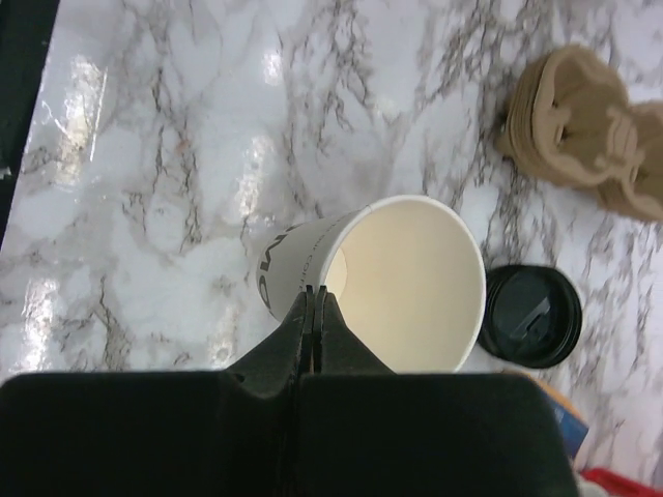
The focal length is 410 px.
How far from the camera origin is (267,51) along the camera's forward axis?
31.2 cm

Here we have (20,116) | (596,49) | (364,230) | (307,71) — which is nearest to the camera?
(364,230)

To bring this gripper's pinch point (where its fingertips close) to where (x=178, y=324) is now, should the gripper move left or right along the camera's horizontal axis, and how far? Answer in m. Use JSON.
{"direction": "left", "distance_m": 0.108}

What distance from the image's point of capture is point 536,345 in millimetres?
368

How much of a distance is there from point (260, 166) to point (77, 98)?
0.422ft

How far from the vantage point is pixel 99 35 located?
0.893 ft

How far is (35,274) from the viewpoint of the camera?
0.264 metres

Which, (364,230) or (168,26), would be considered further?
(168,26)

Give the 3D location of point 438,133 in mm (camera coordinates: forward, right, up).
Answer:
(369, 95, 107)

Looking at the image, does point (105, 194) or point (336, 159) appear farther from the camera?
point (336, 159)

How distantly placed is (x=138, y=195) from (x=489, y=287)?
29.3 centimetres

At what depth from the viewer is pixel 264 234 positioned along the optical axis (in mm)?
317

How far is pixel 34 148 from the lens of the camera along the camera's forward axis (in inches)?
10.28

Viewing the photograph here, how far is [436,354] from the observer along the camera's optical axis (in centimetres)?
19.4

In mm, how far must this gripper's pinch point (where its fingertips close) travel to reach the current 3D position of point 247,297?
176

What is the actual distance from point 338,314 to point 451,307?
9.2cm

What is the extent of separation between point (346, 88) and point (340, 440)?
34.0cm

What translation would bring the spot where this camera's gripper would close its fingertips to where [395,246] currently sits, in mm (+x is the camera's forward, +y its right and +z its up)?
(61, 37, 22)

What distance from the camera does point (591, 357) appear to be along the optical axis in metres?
0.451

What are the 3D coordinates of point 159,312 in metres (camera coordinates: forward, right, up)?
(0.291, -0.126, -0.044)

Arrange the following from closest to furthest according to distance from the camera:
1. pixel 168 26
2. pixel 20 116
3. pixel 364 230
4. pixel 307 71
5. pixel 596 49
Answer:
pixel 364 230 → pixel 20 116 → pixel 168 26 → pixel 307 71 → pixel 596 49

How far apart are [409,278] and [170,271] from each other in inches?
6.97

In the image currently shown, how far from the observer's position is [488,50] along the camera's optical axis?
386 mm

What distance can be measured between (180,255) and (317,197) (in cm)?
11.4

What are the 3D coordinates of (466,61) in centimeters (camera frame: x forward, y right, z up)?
(37.8, 12.4, 17.7)

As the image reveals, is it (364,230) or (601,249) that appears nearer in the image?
(364,230)

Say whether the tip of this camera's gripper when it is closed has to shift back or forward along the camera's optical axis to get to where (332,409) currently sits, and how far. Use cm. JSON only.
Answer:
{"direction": "back", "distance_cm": 11.6}
